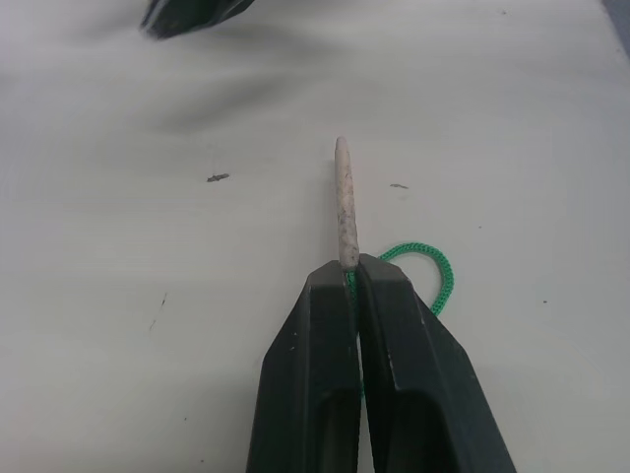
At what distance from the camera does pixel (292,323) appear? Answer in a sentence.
By my estimate, pixel (292,323) is 71 mm from the camera.
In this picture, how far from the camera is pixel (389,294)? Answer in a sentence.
The distance from the camera to pixel (389,294) is 72 mm.
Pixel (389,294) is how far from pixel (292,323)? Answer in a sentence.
Going straight from pixel (292,323) to pixel (389,294) covers 19 mm.
